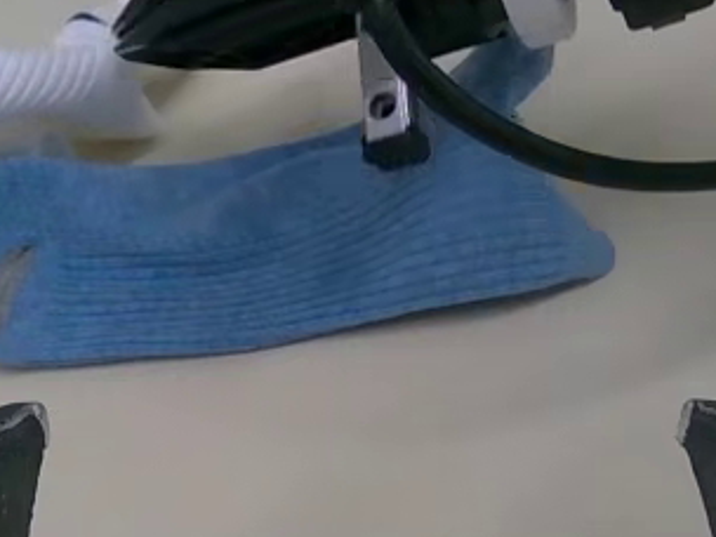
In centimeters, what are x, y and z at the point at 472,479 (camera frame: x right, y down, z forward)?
(2.4, 4.4, 19.6)

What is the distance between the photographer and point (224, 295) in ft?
0.746

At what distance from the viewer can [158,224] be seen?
24.2 centimetres

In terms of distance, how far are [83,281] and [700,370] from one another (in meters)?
0.148

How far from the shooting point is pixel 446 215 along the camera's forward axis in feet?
0.754

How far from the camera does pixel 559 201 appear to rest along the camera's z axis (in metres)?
0.242

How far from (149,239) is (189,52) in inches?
2.00

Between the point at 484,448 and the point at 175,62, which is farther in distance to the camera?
the point at 175,62

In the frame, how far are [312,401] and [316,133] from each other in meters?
0.111

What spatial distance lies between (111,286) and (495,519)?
0.351 ft

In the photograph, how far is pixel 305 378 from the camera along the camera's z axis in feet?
0.715

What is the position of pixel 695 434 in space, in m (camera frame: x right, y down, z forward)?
(0.035, 0.017, 0.099)

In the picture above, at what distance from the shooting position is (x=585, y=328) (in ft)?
0.762

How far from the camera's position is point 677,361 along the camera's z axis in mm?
224

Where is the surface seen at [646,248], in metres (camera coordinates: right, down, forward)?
(0.076, -0.005, 0.256)

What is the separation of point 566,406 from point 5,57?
0.552 feet

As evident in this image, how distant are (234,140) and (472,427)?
0.425 feet

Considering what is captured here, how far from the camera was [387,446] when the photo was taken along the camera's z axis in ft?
0.667

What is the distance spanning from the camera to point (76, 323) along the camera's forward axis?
22.0cm
